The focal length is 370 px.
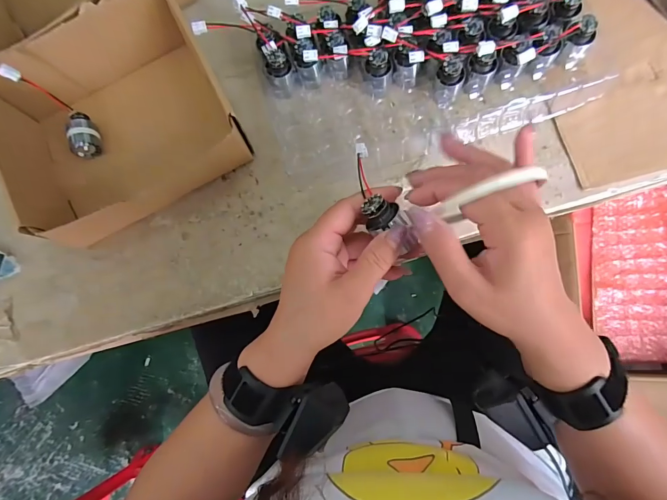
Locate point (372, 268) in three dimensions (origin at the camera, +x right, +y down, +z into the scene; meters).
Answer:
(0.026, 0.013, 0.242)

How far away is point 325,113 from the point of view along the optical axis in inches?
16.01

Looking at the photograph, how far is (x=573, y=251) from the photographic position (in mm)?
786

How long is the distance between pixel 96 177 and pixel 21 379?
1.07 metres

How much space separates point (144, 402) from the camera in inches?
42.51

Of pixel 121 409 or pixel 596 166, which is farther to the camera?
pixel 121 409

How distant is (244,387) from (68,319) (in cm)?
24.8

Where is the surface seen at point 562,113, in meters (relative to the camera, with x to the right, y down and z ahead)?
(0.234, -0.138, 0.381)

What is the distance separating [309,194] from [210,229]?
11.0cm

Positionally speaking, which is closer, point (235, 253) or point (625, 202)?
point (235, 253)

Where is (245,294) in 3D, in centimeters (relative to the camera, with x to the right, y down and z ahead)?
(-8.8, 4.7, 37.4)

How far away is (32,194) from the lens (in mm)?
369

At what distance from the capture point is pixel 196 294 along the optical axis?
1.244ft

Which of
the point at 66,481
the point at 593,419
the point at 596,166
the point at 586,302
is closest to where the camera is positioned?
the point at 593,419

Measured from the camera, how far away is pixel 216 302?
378mm

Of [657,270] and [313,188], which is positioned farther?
[657,270]

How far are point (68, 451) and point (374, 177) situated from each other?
1223 mm

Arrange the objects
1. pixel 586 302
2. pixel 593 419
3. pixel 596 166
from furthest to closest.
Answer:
pixel 586 302 > pixel 596 166 > pixel 593 419

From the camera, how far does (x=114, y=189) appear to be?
42.6 cm

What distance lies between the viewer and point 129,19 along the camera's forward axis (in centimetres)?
39.2

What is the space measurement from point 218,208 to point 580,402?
0.36m

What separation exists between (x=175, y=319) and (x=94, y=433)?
980 millimetres

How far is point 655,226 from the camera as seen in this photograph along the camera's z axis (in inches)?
31.97
